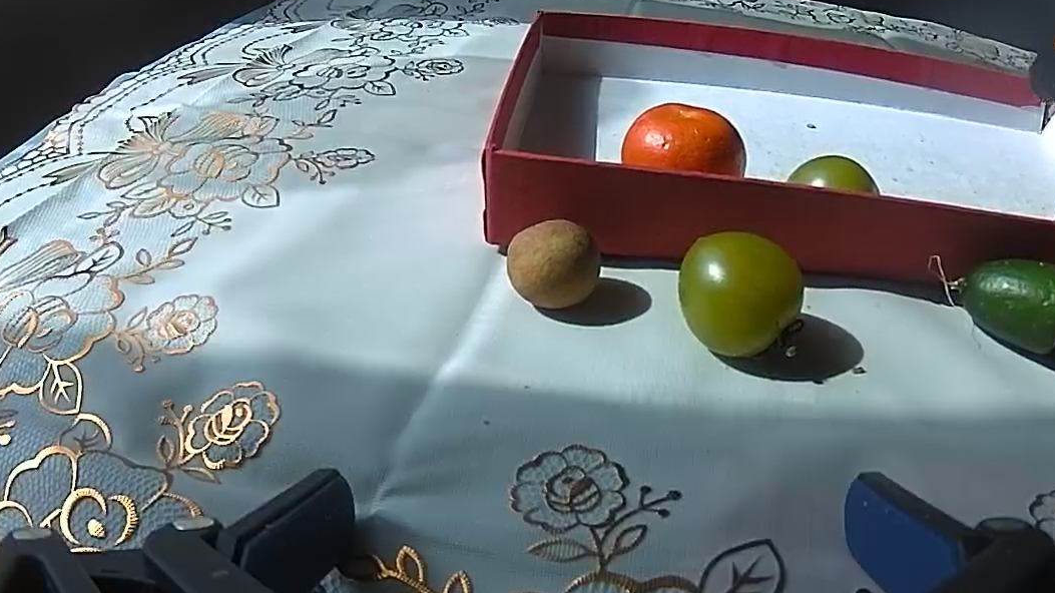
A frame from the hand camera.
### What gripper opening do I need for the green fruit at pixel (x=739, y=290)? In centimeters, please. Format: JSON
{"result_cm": 3.3}

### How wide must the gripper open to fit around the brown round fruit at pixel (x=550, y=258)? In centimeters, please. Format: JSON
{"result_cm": 2.7}

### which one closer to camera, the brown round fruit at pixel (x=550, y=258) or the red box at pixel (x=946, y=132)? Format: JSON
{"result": "brown round fruit"}

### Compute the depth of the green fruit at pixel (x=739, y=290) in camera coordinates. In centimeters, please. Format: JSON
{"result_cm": 19.2}

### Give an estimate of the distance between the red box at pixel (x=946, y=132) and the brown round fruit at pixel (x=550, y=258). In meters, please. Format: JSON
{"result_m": 0.273}

